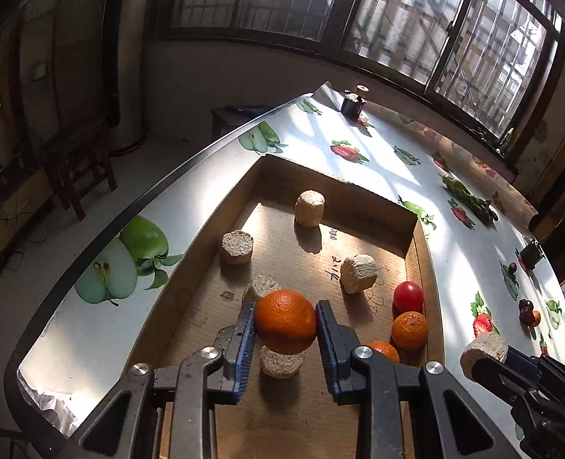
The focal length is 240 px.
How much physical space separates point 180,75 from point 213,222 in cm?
165.0

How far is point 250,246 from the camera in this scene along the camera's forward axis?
188mm

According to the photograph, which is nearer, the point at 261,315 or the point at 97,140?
the point at 261,315

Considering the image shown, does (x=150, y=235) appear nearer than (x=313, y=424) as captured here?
No

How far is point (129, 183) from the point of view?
125.6cm

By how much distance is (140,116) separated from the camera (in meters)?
1.45

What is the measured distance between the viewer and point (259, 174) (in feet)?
0.85

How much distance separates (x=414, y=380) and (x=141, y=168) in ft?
5.60

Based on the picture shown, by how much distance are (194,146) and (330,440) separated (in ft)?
6.08

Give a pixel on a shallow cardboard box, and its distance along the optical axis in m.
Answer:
[338, 193], 0.261 m

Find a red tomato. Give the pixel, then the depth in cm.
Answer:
[408, 297], 18.3 cm

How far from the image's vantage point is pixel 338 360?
7.3 cm

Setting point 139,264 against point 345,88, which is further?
point 345,88

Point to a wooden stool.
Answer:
[79,166]

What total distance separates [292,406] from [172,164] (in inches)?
64.35

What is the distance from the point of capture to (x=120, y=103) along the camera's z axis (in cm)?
116.5

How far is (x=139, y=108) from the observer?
137.7cm

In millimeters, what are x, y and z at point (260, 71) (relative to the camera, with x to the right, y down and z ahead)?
(-130, -921, 1153)

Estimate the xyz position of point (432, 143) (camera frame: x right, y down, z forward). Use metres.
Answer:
(0.441, -0.262, 0.569)

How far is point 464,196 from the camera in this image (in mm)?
419
